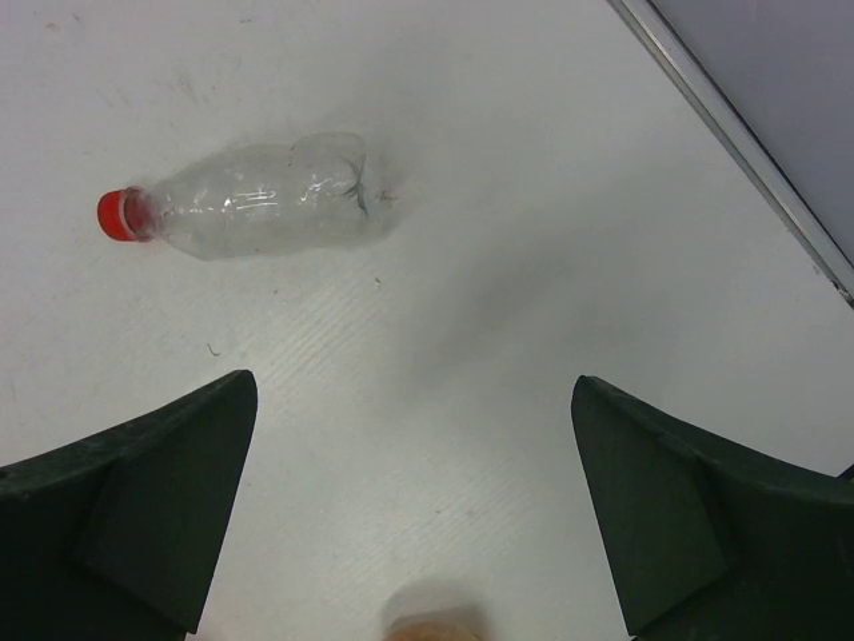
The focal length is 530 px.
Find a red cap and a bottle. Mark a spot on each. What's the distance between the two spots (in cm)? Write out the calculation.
Red cap: at (111, 217), depth ≈ 29.5 cm
Bottle: at (259, 199), depth ≈ 26.9 cm
Gap across the image ≈ 9.3 cm
Depth gap = 29.5 - 26.9 = 2.6 cm
Straight-line distance = sqrt(gap across the image^2 + depth gap^2) = sqrt(9.3^2 + 2.6^2) = 9.7 cm
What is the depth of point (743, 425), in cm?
32.8
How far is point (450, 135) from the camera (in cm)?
32.3
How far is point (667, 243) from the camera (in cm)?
32.5
